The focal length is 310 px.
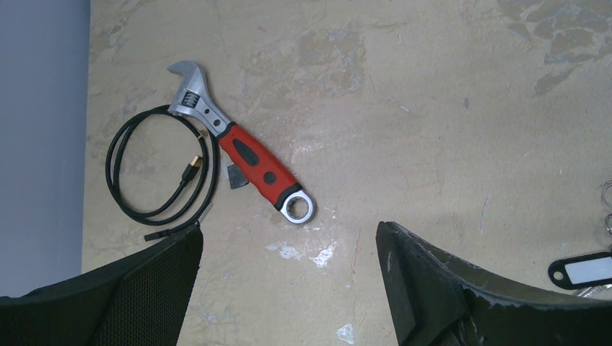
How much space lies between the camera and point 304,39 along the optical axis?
341 millimetres

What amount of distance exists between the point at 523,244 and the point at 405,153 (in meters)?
0.120

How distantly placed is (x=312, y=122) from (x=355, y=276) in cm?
15.7

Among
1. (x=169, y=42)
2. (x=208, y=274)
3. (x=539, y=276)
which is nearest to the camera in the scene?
(x=539, y=276)

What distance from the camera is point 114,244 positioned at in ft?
1.259

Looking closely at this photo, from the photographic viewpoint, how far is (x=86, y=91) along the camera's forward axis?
0.458m

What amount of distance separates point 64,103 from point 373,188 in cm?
44.8

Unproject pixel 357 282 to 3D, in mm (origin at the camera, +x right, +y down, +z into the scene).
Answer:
(43, 98, 283)

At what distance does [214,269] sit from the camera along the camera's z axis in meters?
0.333

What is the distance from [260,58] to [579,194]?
32.7 centimetres

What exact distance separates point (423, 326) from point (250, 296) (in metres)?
0.253

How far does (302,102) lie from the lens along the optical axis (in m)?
0.330

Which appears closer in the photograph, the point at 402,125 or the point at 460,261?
the point at 460,261

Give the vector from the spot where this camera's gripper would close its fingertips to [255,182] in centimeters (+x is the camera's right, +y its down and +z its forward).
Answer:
(-4.8, -1.8, 16.6)

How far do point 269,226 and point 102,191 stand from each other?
0.250m

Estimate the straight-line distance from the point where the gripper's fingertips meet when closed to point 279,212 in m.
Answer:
0.173

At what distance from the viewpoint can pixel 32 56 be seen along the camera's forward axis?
412mm

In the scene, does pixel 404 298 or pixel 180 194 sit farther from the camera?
pixel 180 194

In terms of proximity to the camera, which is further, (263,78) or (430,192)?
(263,78)

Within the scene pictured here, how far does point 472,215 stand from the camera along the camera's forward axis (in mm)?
262

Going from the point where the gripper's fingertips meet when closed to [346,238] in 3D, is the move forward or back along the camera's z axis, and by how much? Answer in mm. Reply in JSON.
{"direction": "forward", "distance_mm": 144}

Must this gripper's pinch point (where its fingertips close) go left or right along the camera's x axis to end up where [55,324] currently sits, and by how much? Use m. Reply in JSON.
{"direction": "left", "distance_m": 0.040}

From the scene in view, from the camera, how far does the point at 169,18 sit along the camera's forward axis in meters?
0.415

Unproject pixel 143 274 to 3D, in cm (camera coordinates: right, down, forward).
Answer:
(-4.8, 2.8, 8.8)

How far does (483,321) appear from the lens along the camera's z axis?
0.062 metres

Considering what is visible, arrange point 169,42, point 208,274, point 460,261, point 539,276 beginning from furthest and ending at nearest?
point 169,42 → point 208,274 → point 539,276 → point 460,261

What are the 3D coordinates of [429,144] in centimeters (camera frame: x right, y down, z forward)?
(10.8, -2.8, 28.2)
